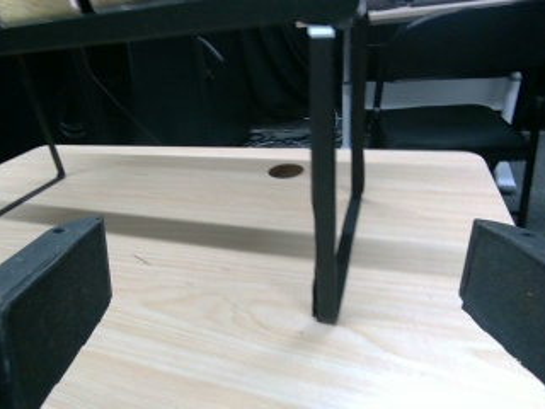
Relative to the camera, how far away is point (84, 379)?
0.803ft

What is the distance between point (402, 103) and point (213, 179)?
1685 mm

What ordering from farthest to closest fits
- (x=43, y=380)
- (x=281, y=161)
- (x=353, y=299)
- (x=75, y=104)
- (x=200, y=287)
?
(x=75, y=104)
(x=281, y=161)
(x=200, y=287)
(x=353, y=299)
(x=43, y=380)

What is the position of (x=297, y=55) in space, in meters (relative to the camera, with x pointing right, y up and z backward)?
(0.145, 0.896, -2.231)

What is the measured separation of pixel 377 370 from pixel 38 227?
0.411m

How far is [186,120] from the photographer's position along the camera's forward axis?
6.061 ft

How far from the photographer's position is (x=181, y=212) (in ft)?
1.438

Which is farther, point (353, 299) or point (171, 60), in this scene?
point (171, 60)

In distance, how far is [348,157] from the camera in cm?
53.7

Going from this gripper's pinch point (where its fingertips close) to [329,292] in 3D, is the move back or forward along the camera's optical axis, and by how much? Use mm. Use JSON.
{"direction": "forward", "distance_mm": 142}

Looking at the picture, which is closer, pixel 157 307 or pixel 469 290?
pixel 469 290

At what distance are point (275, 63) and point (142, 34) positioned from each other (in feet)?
7.273

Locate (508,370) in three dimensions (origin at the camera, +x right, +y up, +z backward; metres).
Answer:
(0.143, -0.101, -0.233)

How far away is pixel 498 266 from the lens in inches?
3.27

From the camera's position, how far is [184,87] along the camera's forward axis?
1.768 metres

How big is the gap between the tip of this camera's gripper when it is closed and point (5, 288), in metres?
0.072

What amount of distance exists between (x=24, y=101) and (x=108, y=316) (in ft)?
5.047

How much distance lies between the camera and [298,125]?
247.3 centimetres

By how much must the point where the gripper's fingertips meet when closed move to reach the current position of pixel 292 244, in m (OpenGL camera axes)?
(0.017, -0.033, -0.251)

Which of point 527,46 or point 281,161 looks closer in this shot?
point 281,161

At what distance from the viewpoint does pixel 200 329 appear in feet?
0.908

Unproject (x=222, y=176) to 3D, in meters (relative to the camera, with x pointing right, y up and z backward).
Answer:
(-0.072, 0.040, -0.521)

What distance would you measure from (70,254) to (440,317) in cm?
26.6

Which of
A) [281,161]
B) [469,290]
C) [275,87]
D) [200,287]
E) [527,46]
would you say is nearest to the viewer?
[469,290]

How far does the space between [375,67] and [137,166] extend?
174.8cm

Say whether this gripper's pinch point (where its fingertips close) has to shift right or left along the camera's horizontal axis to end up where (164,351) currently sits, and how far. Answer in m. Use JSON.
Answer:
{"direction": "left", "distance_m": 0.080}

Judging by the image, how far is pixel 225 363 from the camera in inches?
9.83
